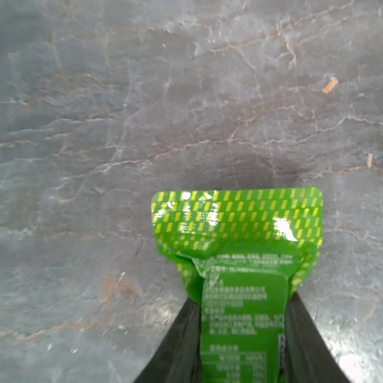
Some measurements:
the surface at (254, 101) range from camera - 10.0 centimeters
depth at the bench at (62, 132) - 12.1 centimeters
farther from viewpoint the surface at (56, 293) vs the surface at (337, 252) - the surface at (56, 293)
